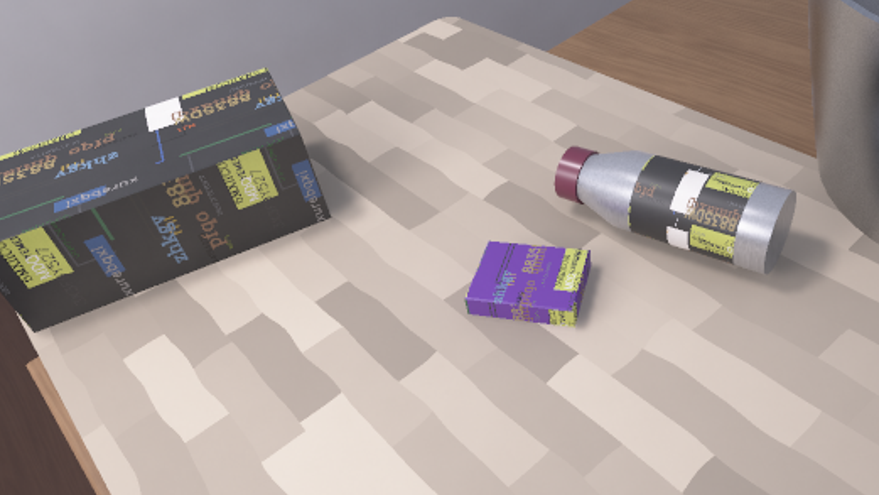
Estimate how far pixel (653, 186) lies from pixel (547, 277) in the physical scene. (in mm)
69
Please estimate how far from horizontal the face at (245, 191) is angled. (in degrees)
90
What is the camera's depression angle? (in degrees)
41
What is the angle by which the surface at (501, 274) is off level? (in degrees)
0
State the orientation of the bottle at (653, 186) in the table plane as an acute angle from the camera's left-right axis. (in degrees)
38
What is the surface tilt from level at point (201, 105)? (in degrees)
0
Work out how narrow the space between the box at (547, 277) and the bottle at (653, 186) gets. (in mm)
22
